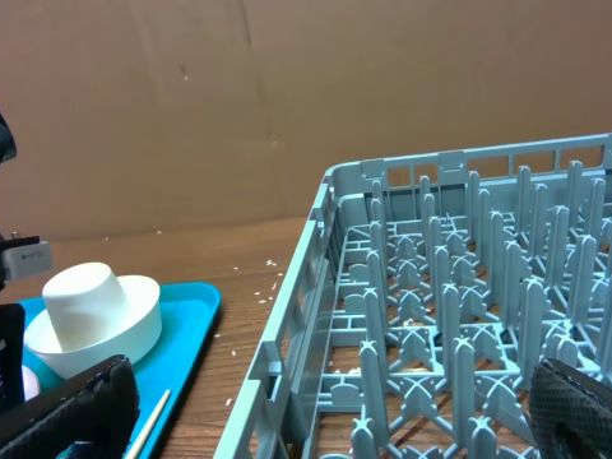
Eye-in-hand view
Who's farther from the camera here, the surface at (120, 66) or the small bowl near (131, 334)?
the surface at (120, 66)
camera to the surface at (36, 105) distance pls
62.8 centimeters
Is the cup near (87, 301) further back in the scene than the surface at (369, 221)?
no
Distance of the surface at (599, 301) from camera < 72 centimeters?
yes
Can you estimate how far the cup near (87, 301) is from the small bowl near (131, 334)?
4.8 centimeters
